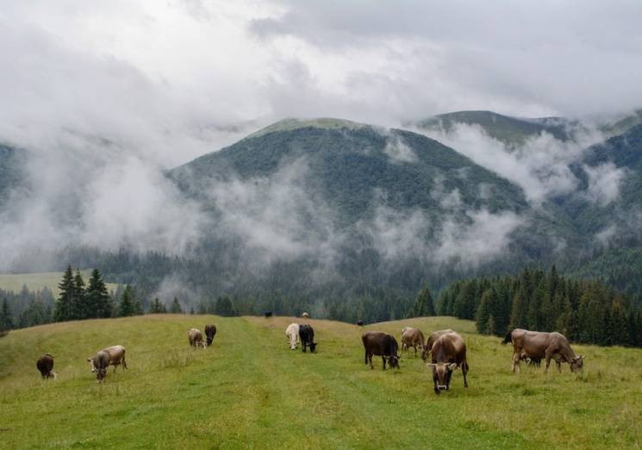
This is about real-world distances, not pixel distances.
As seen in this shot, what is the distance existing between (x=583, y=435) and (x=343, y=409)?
34.2 ft

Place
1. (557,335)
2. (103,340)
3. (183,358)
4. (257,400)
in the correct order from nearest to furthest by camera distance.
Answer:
1. (257,400)
2. (557,335)
3. (183,358)
4. (103,340)

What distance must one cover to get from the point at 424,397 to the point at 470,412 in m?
4.20

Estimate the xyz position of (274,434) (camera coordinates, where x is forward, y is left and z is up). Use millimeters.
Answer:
(21938, 1909, -8573)

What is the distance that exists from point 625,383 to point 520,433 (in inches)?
498

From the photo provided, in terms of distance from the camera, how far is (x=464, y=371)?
29516mm

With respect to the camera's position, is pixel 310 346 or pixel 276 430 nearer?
pixel 276 430

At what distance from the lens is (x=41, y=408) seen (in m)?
31.3

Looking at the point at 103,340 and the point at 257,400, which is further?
the point at 103,340

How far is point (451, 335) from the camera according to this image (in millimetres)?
30922

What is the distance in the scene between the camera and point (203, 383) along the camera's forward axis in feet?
115

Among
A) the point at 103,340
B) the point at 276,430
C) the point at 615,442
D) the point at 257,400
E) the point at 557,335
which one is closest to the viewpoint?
the point at 615,442

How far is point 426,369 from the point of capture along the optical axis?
3762 centimetres

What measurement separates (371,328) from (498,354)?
27227 mm

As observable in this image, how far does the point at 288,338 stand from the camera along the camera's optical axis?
5678 cm

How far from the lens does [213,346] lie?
5438 cm

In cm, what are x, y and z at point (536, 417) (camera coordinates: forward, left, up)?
(2209, -890, -796)

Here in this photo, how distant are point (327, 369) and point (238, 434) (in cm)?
1681

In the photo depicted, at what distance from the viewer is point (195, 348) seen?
174 ft

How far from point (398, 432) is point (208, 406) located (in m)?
11.1

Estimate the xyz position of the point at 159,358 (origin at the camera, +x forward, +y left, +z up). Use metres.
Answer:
(48.06, 14.48, -11.97)

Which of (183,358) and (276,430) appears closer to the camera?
(276,430)

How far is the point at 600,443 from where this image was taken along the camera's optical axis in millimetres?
18547
